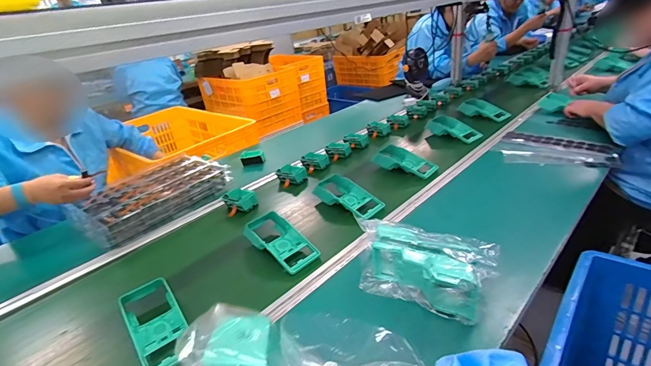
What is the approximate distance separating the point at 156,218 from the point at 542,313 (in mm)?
1416

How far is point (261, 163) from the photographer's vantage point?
1251 mm

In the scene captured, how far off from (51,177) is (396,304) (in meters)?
0.842

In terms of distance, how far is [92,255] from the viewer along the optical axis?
3.539 ft

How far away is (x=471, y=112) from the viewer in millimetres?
1441

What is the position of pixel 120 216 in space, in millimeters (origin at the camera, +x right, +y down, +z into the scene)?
(-511, 83, 886)

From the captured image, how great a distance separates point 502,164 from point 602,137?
34.9 cm

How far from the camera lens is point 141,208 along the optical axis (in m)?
0.895

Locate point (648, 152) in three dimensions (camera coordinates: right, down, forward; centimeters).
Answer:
(97.6, -9.2, 107.4)

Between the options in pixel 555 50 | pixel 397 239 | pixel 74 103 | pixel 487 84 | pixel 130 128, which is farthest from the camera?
pixel 487 84

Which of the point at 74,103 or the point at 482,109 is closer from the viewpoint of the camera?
the point at 74,103

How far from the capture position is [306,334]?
58.0 cm

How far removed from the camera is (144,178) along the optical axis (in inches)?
43.01

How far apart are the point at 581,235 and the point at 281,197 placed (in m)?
1.206

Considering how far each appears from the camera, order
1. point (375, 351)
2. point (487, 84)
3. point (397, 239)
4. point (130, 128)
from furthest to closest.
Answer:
point (487, 84) > point (130, 128) > point (397, 239) > point (375, 351)

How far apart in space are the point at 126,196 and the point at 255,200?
363 millimetres

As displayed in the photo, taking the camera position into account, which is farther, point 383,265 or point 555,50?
point 555,50

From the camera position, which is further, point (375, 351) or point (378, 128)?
point (378, 128)

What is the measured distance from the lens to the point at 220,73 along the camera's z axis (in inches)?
103.43

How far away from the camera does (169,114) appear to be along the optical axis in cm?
182.4

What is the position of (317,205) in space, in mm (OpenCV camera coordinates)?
(-20, 60, 955)

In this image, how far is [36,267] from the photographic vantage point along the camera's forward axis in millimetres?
1000

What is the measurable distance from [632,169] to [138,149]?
5.704 ft
